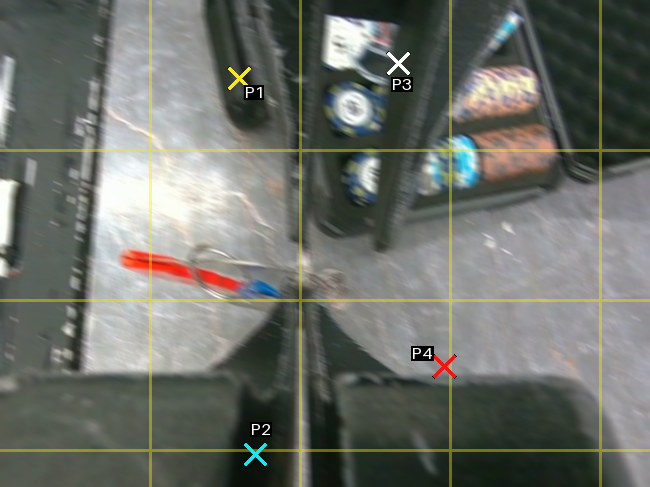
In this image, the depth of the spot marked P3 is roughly 132 millimeters.
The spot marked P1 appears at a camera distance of 341 millimeters.
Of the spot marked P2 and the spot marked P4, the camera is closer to the spot marked P2.
